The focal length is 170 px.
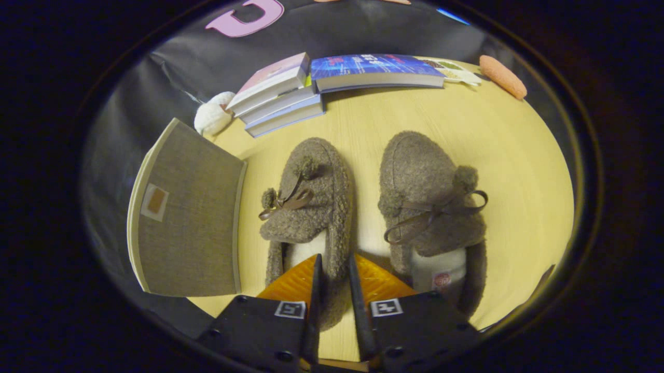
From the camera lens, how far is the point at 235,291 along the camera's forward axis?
0.184 meters

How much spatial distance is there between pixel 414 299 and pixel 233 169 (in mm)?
308

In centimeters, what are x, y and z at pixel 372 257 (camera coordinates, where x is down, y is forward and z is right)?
(7.4, 15.6, 3.5)

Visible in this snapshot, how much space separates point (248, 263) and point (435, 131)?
13.18 inches

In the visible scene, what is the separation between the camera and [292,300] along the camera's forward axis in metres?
0.075

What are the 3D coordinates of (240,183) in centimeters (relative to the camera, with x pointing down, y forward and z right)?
(-1.9, 26.2, -16.7)

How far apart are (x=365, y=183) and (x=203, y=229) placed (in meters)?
0.225

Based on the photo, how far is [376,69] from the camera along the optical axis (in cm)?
21.3

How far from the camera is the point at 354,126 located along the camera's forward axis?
23.1cm

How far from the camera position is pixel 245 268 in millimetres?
201

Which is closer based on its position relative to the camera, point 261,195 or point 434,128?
point 434,128

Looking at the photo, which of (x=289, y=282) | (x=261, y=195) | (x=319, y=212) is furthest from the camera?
(x=261, y=195)

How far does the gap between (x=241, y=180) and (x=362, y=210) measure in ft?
0.713

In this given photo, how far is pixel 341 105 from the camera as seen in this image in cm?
26.0

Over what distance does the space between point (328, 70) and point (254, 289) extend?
1.396 ft

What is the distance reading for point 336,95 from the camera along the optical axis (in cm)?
27.6

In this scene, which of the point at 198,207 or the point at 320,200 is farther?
the point at 198,207

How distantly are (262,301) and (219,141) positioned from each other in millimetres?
470

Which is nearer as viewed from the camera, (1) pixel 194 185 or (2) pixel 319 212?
(2) pixel 319 212

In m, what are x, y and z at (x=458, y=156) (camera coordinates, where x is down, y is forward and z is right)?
(-0.052, 0.164, 0.148)

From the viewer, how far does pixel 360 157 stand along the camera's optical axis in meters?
0.207

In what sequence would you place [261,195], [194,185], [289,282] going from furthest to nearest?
[261,195] → [194,185] → [289,282]

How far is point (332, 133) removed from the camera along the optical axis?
23.8 centimetres
